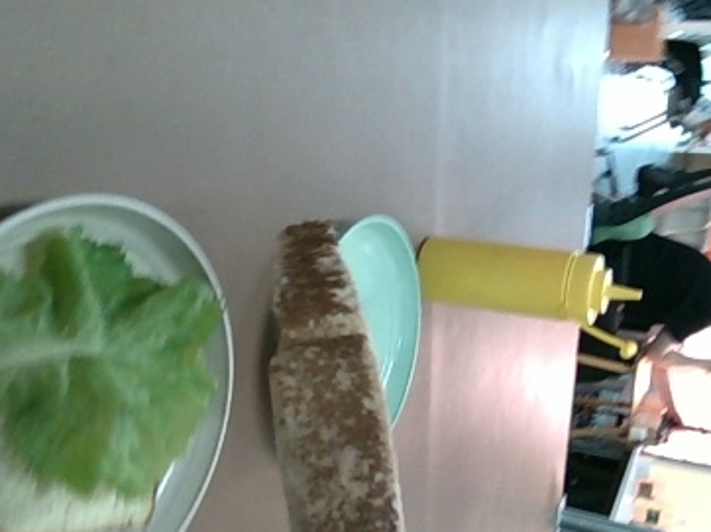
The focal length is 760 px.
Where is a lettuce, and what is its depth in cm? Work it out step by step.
Location: (77, 352)
Endpoints: (23, 465), (108, 245)
Size in pixels = sqrt((108 - 23)**2 + (465 - 245)**2) = 236 px
Physical size ~ 10.2 cm
Depth = focal length * physical size / size in pixels = 760 * 10.2 / 236 = 32.8 cm
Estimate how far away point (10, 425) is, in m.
0.304
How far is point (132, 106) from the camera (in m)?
0.373
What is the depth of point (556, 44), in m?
1.122
